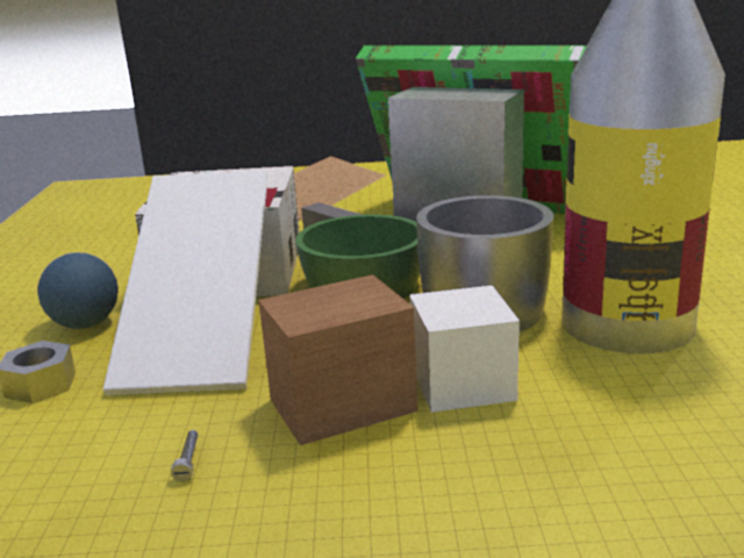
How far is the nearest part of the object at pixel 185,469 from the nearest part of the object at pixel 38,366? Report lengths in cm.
7.2 centimetres
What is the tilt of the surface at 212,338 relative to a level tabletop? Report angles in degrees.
27°
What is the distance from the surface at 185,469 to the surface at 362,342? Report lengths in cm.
7.3 centimetres
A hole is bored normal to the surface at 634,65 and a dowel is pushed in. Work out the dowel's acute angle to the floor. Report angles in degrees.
27°
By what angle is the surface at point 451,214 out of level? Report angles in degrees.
90°
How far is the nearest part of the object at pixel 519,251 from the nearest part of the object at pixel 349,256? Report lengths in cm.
0.5 centimetres
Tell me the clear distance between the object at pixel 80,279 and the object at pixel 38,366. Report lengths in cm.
2.5 centimetres
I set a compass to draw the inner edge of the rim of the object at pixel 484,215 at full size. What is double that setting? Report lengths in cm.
5.2 centimetres
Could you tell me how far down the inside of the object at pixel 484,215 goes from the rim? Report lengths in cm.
4.3 centimetres
